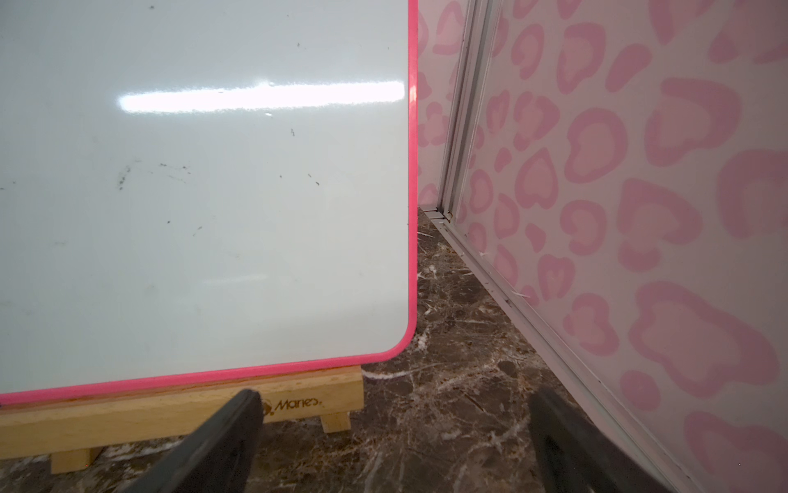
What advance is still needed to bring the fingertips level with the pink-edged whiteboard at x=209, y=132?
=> In the pointing direction, the distance still to close between the jaws and the pink-edged whiteboard at x=209, y=132 is 0.096 meters.
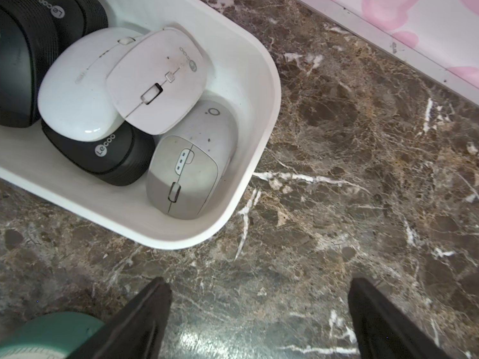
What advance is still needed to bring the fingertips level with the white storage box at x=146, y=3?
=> In the pointing direction, the distance still to close between the jaws and the white storage box at x=146, y=3 is 0.162 meters.
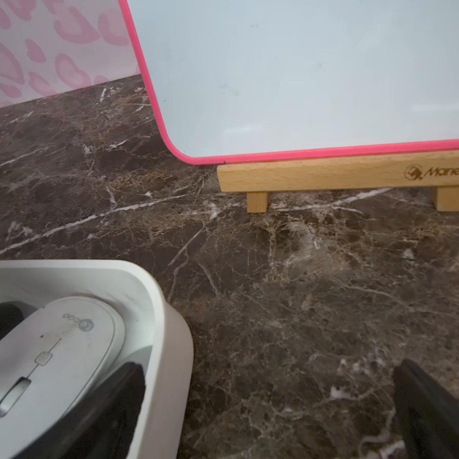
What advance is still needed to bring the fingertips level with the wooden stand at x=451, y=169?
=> In the pointing direction, the distance still to close between the jaws and the wooden stand at x=451, y=169 is 0.097 meters.
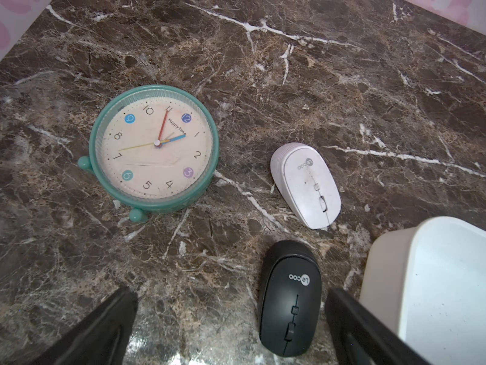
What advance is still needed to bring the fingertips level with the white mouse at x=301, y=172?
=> In the pointing direction, the distance still to close between the jaws and the white mouse at x=301, y=172 is 0.139 meters.
